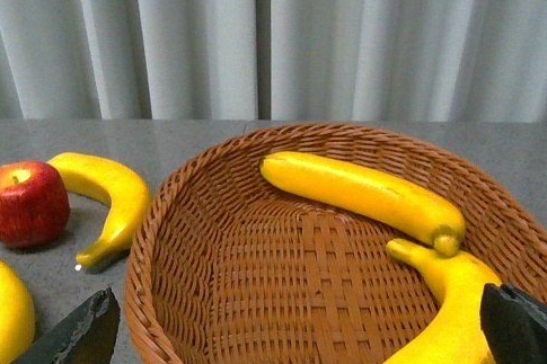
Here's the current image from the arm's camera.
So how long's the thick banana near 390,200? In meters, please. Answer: 0.174 metres
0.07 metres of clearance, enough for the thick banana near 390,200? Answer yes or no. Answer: Yes
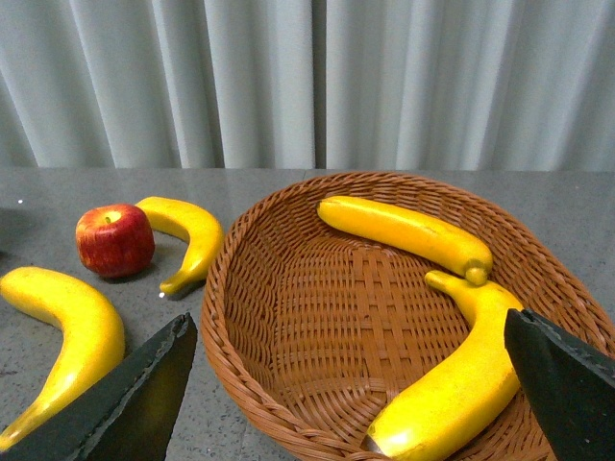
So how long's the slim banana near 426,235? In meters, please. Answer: 0.173 metres
